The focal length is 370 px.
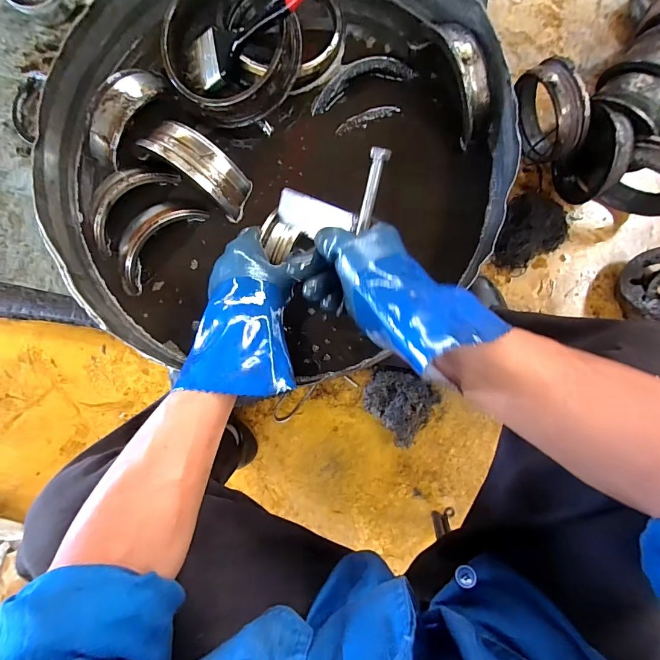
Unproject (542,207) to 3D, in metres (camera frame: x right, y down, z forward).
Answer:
(0.444, -0.257, 0.776)

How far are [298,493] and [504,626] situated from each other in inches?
21.73

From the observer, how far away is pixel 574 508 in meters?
0.340

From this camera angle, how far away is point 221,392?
33.2 centimetres

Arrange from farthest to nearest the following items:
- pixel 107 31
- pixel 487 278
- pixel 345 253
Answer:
1. pixel 487 278
2. pixel 107 31
3. pixel 345 253

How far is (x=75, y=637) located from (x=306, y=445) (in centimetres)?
61.7

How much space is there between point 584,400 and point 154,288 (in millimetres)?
501

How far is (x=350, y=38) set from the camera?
1.660 feet

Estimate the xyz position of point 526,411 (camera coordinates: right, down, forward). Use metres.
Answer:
(0.149, 0.062, 0.281)

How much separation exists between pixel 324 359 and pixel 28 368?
80.7 cm

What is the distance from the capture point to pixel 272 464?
843 mm

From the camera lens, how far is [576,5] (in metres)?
0.843

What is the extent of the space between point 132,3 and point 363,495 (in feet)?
3.046

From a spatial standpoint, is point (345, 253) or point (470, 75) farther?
point (470, 75)

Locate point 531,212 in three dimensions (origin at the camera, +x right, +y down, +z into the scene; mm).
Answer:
(427, -248, 785)

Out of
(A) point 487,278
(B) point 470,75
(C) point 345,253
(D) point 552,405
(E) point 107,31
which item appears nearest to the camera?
(D) point 552,405

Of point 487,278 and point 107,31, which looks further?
point 487,278

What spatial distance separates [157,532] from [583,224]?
3.216 ft

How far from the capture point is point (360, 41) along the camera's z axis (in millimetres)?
505

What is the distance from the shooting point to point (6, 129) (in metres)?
0.886

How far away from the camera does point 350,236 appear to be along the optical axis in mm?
328

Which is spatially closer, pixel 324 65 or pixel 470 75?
pixel 470 75

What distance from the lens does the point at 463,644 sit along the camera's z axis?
23.4 cm
